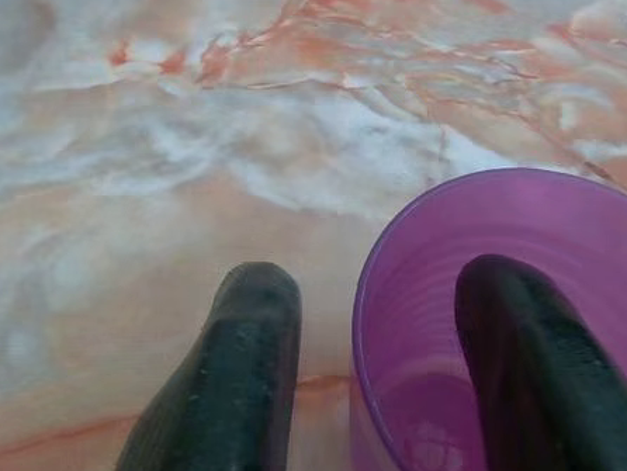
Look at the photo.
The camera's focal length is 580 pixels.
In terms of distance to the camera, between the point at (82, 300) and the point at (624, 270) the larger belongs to the point at (82, 300).
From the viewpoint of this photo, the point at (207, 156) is 22.8 centimeters away.
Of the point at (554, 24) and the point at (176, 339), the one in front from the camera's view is the point at (176, 339).
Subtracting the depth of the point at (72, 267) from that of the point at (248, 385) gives -12.7 centimeters.
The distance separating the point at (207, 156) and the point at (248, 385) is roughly 17.3 centimeters.
